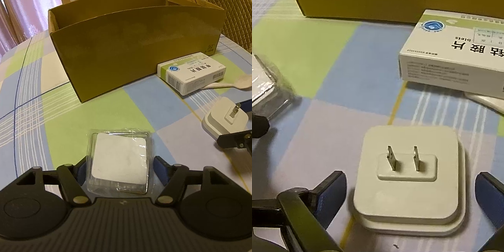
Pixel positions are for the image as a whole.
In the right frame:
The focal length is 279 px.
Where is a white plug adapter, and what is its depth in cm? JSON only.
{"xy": [409, 184], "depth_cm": 13.3}
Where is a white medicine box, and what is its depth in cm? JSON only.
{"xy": [486, 61], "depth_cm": 18.4}
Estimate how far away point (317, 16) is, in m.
0.29
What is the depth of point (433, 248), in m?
0.15
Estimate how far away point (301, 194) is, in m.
0.10
